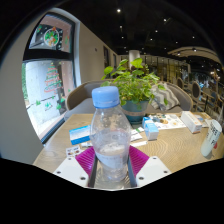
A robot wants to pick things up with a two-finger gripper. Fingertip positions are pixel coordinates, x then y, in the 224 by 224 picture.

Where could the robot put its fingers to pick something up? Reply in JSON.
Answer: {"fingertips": [[141, 134], [160, 133]]}

